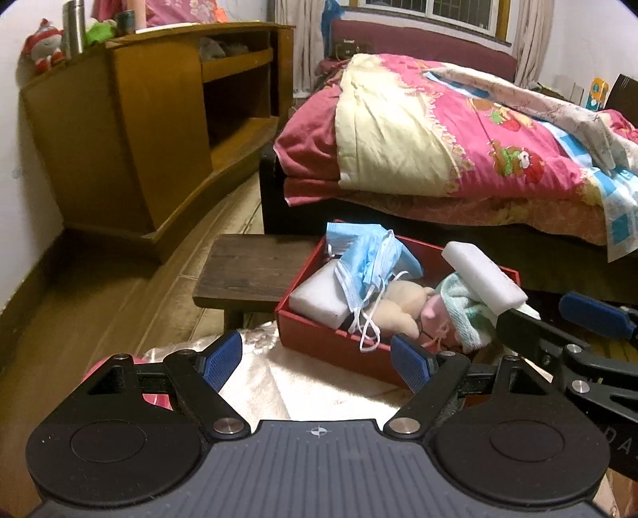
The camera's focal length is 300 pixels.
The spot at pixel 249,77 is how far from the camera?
119.5 cm
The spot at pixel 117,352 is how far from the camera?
58.9 cm
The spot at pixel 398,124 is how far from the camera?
40.8 cm
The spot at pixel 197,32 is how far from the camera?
57.8 cm
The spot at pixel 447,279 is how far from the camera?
29.0 cm
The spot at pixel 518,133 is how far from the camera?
39.1 cm
